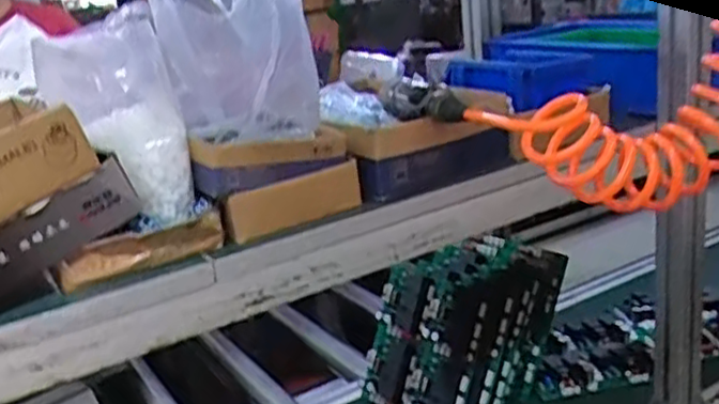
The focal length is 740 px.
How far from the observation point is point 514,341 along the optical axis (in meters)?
1.029

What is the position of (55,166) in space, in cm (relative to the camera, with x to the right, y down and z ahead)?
(-22.5, -2.6, 54.6)

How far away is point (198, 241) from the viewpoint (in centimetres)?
62.9

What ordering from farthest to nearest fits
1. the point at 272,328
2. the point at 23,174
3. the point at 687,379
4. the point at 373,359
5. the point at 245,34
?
the point at 272,328, the point at 373,359, the point at 687,379, the point at 245,34, the point at 23,174

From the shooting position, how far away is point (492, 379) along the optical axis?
1011 mm

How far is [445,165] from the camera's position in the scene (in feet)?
2.386

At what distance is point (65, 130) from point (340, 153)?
241 millimetres

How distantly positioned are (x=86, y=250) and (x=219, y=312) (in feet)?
0.397

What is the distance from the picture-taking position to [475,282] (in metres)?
1.045

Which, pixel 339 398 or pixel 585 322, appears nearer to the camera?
pixel 339 398

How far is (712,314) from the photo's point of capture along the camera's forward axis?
1201mm

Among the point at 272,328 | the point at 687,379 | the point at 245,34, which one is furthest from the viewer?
the point at 272,328

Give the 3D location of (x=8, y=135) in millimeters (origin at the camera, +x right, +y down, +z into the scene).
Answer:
(-248, -47, 522)

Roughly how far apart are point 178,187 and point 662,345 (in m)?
0.711

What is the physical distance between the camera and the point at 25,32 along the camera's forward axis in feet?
4.927

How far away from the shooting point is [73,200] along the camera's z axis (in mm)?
564

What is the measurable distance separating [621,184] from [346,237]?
0.796 ft

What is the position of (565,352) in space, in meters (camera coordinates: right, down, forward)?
(0.316, 0.230, 1.149)

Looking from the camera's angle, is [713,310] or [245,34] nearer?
[245,34]

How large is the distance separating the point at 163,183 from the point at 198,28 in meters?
0.142

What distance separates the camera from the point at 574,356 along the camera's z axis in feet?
3.689

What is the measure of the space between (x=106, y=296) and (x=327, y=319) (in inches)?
48.80

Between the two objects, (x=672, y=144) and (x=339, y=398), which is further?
(x=339, y=398)
